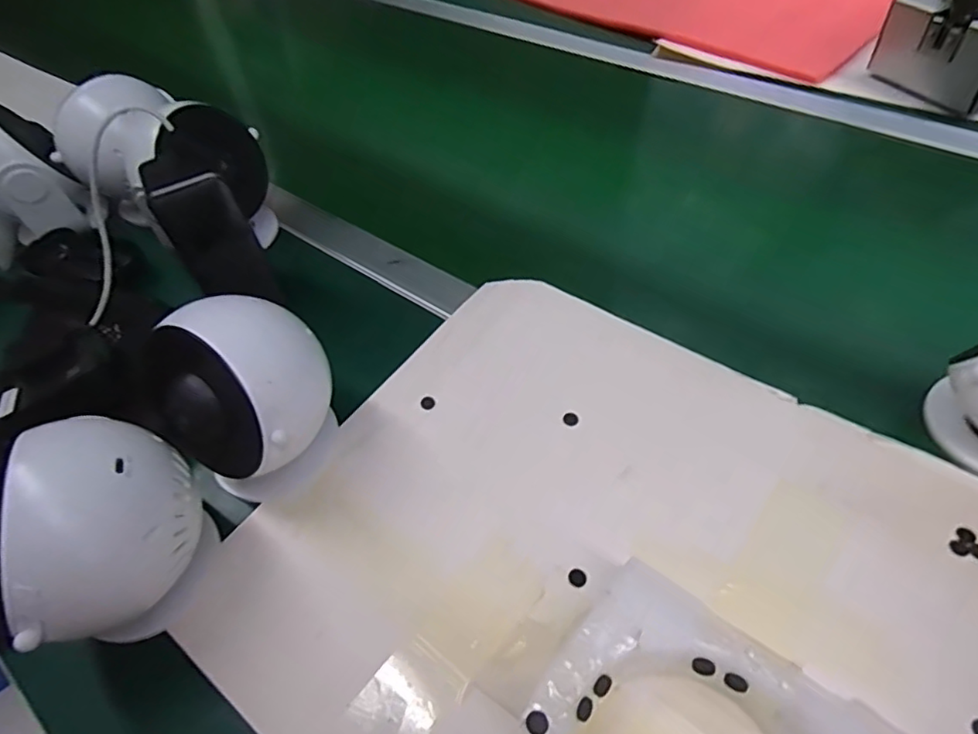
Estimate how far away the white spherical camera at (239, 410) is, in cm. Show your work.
Endpoints: (245, 295), (245, 500)
Real size ≈ 12.5 cm
Apparent size = 500 - 295 = 205 px
Focal length ≈ 590 px
Depth = focal length * real size / apparent size = 590 * 12.5 / 205 = 36.0 cm
